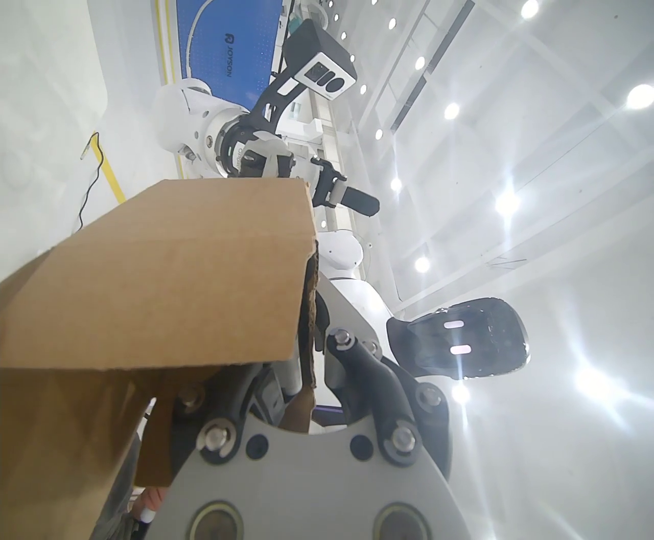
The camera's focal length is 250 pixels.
The camera is separated from the spot at pixel (228,76) by 2.53 meters.
As for the spot at pixel (235,131) and the carton seen at (168,276), the farther away is the spot at pixel (235,131).
The spot at pixel (194,230) is at a depth of 0.07 meters.
Relative to the camera, the spot at pixel (503,342) sits at a depth of 0.45 meters.
